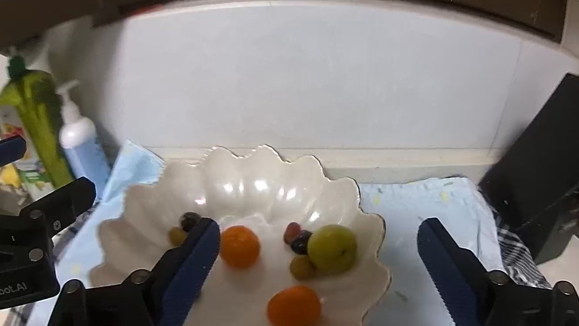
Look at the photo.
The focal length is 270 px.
1. Suppose a pointer is wrongly resting on the knife block at <537, 197> instead of the green round fruit at <333, 243>. To fix it, should it slide left or right in the picture? Format: JSON
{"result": "left"}
2. If the camera image is displayed rotated a half-turn, which side, left or right, would the knife block at <537, 197> be on relative to the green round fruit at <333, 243>? Format: JSON
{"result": "left"}
